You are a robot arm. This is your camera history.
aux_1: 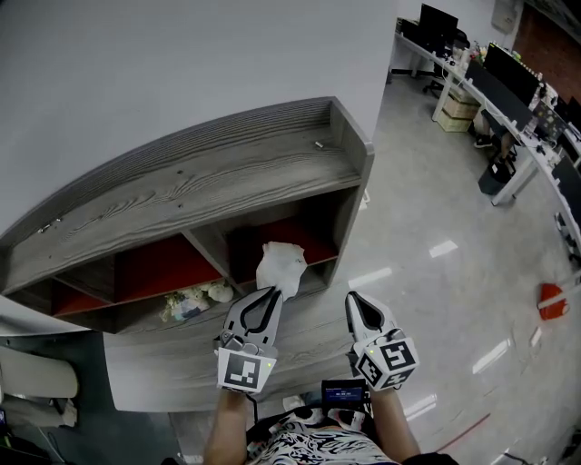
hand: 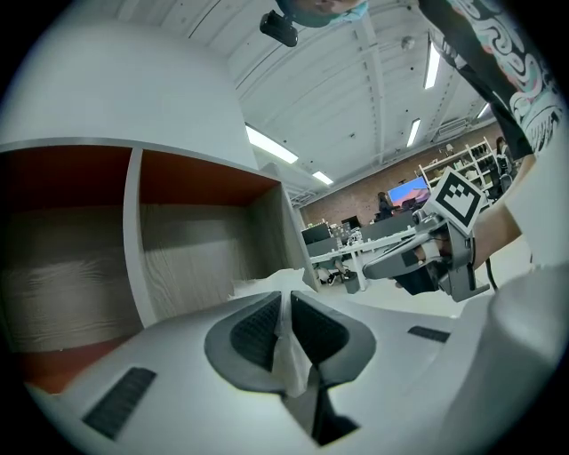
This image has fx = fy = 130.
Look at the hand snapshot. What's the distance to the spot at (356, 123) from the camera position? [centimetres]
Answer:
208 cm or so.
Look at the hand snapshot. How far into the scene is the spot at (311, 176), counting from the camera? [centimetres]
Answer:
About 349 cm from the camera.
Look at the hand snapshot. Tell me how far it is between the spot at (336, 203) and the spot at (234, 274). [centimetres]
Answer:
Straight line: 428 cm.
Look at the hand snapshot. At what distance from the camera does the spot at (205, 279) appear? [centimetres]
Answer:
Approximately 22 cm.
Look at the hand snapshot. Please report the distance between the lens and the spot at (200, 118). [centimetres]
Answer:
It's about 37 cm away.
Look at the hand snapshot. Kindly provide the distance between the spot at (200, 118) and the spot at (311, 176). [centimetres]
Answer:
approx 344 cm
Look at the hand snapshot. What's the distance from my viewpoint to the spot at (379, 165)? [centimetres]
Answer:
Looks like 359 cm.
